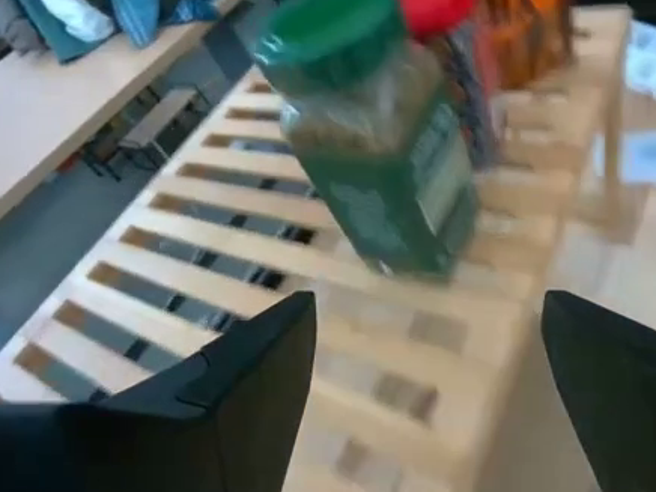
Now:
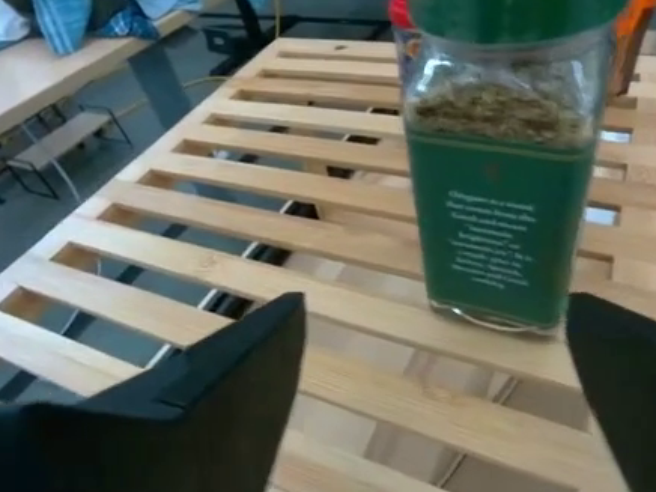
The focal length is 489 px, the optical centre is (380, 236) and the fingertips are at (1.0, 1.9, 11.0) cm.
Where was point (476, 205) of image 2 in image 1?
[349, 194]
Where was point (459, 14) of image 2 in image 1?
[290, 82]
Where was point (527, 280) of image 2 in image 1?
[407, 243]
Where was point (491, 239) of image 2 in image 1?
[368, 216]
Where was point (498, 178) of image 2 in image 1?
[352, 176]
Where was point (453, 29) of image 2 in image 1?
[292, 90]
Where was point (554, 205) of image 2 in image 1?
[389, 192]
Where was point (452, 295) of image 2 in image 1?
[371, 255]
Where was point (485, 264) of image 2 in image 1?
[374, 232]
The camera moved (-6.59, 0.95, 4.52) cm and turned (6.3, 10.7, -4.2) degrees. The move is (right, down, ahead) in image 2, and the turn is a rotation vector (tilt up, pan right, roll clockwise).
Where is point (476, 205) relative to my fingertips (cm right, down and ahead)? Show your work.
In image 1: (349, 194)
Lens distortion: small
Without the rotation = (349, 194) rotated by (-6.3, -10.7, 4.2) degrees = (257, 242)
Disparity in x = 257 - 476 = -219 px
Pixels from centre = 257 - 380 = -123 px
Depth = (focal length * move right - pixels from centre * move ahead) / disparity = (489 * (-6.59) - (-123) * 4.52) / (-219) = (-3222.51 - (-555.96)) / (-219) = -2666.55 / (-219) = 12.2 cm
Right of the camera = (x - centre x) * depth / focal length = (476 - 380) * 12.2 / 489 = 2.4 cm
Down from the camera = (y - centre y) * depth / focal length = (205 - 236) * 12.2 / 489 = -0.8 cm
Offset = (right, down, depth) - fingertips = (2.4, -0.8, 12.2) - (1.0, 1.9, 11.0) = (1.4, -2.7, 1.2) cm
Would closing now pinch that exact spot? no
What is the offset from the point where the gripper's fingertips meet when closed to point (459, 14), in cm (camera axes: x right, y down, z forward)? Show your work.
In image 1: (290, 82)
Lens distortion: small
Without the rotation = (290, 82) rotated by (-6.3, -10.7, 4.2) degrees = (205, 124)
Disparity in x = 205 - 459 = -254 px
Pixels from centre = 205 - 380 = -175 px
Depth = (focal length * move right - pixels from centre * move ahead) / disparity = (489 * (-6.59) - (-175) * 4.52) / (-254) = (-3222.51 - (-791)) / (-254) = -2431.51 / (-254) = 9.6 cm
Right of the camera = (x - centre x) * depth / focal length = (459 - 380) * 9.6 / 489 = 1.6 cm
Down from the camera = (y - centre y) * depth / focal length = (14 - 236) * 9.6 / 489 = -4.4 cm
Offset = (right, down, depth) - fingertips = (1.6, -4.4, 9.6) - (1.0, 1.9, 11.0) = (0.6, -6.3, -1.4) cm
Would closing now pinch that exact spot? no
